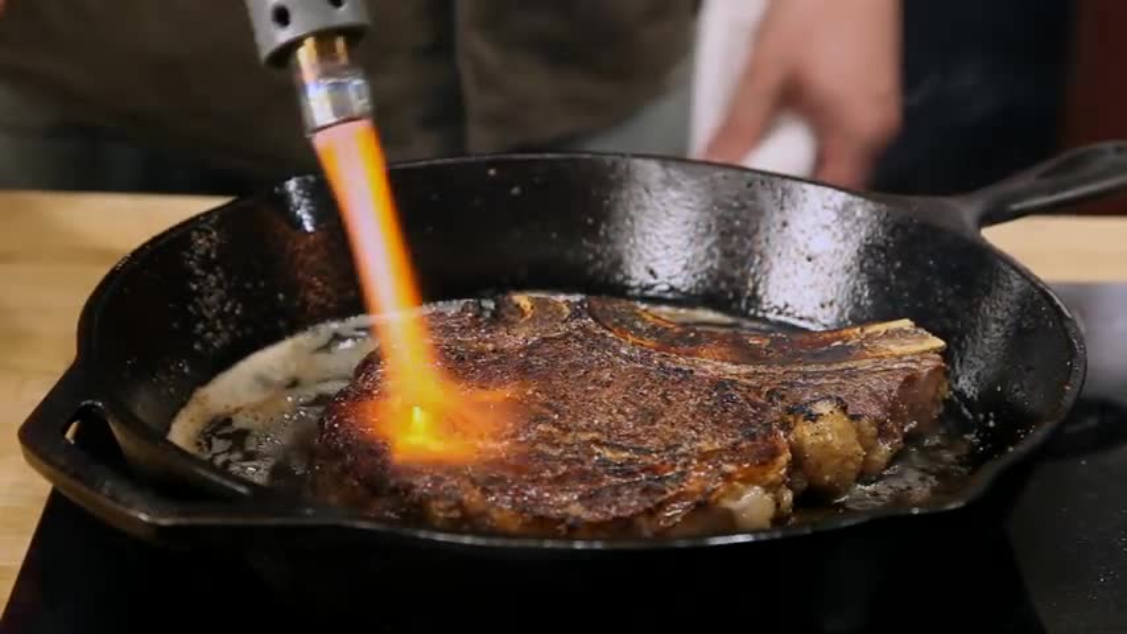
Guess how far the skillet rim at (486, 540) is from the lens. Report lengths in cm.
50.2 cm.
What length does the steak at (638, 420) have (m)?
0.206 m.
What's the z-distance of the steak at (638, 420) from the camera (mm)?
613 mm.
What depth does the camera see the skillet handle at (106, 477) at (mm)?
519 mm.
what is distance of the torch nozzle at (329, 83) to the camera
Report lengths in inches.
23.4 in.
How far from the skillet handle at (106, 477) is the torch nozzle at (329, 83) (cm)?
14.9 cm.
